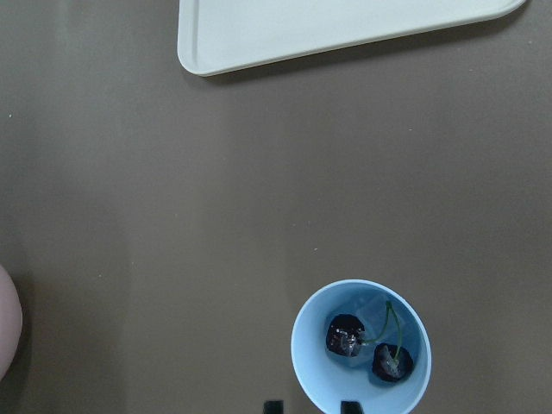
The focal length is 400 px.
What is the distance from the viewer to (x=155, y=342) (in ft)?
1.199

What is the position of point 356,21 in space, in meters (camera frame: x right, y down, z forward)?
(0.067, -0.155, 0.335)

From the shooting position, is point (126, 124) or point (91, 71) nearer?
point (126, 124)

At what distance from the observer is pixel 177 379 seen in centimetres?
35.1

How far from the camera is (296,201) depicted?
33.4 centimetres

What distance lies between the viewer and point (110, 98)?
434 mm

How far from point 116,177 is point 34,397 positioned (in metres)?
0.244

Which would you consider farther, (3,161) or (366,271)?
(3,161)

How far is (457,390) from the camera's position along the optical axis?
0.881 ft

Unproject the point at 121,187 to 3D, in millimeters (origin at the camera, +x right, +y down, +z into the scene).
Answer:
(-160, -19, 410)

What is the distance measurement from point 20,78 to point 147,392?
413mm

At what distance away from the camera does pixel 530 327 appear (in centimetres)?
25.8

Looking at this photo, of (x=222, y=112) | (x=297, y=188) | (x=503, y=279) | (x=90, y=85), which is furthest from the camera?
(x=90, y=85)

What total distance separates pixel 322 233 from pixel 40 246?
1.056ft

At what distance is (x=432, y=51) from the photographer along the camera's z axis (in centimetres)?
31.0

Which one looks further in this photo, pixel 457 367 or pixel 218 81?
pixel 218 81

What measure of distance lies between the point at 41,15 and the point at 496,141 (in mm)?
541

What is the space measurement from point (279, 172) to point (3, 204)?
35.6 cm

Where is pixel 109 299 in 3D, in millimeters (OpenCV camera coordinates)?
(-165, 93, 393)

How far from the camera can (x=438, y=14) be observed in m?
0.309

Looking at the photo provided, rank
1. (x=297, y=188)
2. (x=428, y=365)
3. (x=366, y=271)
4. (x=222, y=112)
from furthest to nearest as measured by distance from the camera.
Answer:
(x=222, y=112)
(x=297, y=188)
(x=366, y=271)
(x=428, y=365)

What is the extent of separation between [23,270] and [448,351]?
1.436 feet

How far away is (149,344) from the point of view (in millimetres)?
367
